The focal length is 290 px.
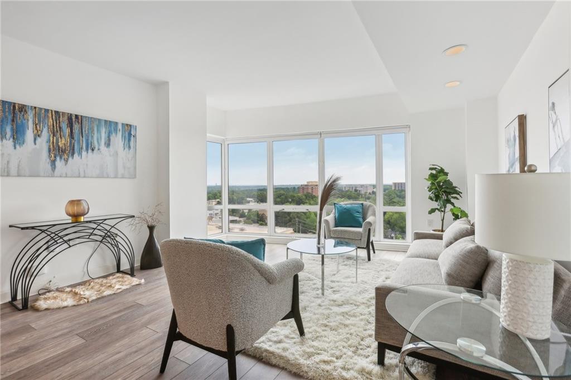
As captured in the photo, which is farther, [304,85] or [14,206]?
[304,85]

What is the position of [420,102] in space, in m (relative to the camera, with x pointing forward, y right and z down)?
(4.29, 1.96, -1.28)

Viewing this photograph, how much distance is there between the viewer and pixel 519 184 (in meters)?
1.09

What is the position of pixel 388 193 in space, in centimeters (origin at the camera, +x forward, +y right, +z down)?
(524, 183, 6)

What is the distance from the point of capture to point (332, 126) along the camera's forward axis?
5.43 meters

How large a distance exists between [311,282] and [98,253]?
2.66 metres

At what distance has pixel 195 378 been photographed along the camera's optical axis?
1.74 meters

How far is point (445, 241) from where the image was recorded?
277cm

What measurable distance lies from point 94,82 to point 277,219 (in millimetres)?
3815

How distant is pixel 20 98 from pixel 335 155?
4.51m

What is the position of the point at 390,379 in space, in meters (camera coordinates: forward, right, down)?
(1.66, 0.59, 1.07)

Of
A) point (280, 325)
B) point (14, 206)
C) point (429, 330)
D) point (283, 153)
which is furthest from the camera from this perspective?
point (283, 153)

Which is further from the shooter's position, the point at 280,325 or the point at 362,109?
the point at 362,109

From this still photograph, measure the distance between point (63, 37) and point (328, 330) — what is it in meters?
3.70

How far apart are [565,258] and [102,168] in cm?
424

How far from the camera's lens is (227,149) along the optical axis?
6.38 meters

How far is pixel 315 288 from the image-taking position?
10.2 feet

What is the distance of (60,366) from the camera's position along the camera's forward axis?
187 cm

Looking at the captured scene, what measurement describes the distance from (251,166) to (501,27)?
4.74 meters

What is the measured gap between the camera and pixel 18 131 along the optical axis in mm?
2963

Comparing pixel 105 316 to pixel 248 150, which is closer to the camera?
pixel 105 316

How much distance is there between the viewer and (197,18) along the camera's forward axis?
2604 mm

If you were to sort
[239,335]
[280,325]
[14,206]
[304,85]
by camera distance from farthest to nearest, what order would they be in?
1. [304,85]
2. [14,206]
3. [280,325]
4. [239,335]
